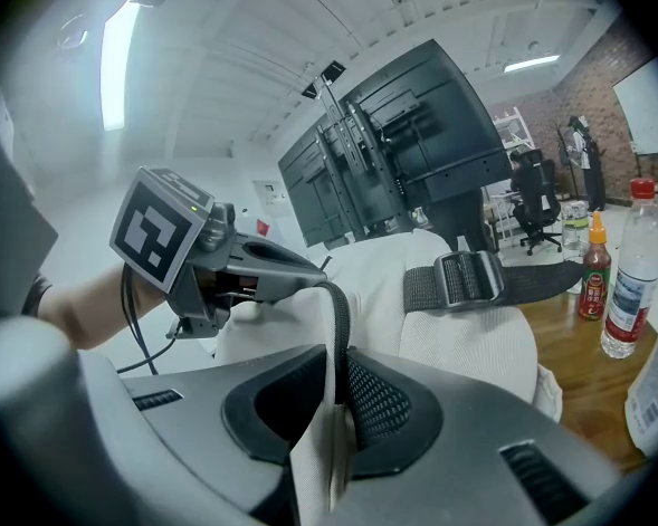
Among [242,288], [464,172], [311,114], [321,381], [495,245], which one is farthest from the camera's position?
[311,114]

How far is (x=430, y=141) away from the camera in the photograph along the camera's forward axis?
1.685ft

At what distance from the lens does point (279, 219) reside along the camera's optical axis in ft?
7.957

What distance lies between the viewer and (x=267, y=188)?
2.363m

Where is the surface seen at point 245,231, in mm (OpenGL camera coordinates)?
(-827, 304, -1563)

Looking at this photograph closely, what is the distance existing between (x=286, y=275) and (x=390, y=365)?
0.120 meters

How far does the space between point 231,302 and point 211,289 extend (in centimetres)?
3.9

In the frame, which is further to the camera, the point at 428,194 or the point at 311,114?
the point at 311,114

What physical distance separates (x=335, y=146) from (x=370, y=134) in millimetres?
214

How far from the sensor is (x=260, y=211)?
2.236 m

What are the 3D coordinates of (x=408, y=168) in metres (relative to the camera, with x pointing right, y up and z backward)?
(0.330, 0.399, -0.607)

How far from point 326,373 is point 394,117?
0.798 metres

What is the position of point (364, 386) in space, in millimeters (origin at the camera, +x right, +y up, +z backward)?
(18, -66, -77)

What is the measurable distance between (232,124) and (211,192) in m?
1.030

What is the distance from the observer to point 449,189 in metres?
0.521

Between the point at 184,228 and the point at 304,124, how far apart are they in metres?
2.846

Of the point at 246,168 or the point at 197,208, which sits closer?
the point at 197,208

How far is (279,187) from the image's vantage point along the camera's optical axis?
252.4 cm

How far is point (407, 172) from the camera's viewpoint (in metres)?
0.614

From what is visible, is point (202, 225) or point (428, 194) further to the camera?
point (428, 194)

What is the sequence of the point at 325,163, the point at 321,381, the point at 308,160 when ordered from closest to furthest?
the point at 321,381 < the point at 325,163 < the point at 308,160

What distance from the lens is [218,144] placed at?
2009 mm

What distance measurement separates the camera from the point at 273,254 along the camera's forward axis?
20.6cm
